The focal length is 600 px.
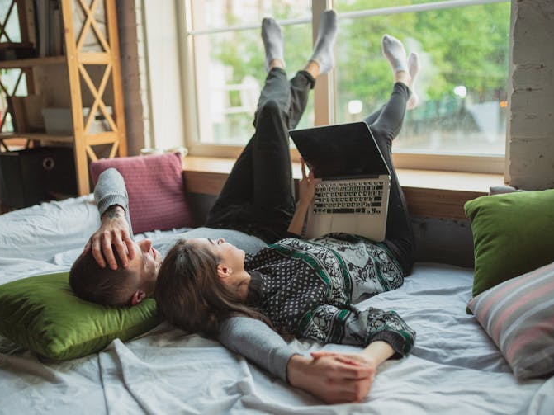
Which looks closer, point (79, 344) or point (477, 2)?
point (79, 344)

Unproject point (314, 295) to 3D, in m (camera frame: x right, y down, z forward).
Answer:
(0.10, 0.24, 1.61)

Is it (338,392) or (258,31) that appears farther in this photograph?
(258,31)

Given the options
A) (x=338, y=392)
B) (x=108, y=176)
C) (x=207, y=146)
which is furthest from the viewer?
(x=207, y=146)

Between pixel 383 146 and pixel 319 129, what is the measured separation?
9.5 inches

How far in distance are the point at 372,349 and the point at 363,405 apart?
20cm

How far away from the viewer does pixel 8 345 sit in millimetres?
1534

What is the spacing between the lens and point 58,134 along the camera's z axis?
299 centimetres

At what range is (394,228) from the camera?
83.0 inches

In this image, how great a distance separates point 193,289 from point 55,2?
1963 mm

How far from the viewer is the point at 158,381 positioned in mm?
1336

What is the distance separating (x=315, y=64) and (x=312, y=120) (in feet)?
1.27

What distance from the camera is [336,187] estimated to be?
217 cm

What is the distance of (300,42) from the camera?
2.81 m

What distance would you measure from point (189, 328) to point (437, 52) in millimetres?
1563

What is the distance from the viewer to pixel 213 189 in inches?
107

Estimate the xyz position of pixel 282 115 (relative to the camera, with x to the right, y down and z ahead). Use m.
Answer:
(0.02, -0.35, 2.29)

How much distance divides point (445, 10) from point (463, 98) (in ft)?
1.17

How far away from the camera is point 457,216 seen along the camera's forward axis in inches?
82.3

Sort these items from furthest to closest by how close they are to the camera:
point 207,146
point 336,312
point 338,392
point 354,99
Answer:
point 207,146 → point 354,99 → point 336,312 → point 338,392

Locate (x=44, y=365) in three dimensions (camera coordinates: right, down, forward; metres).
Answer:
(-0.54, 0.37, 1.39)

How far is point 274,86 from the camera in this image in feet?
7.86
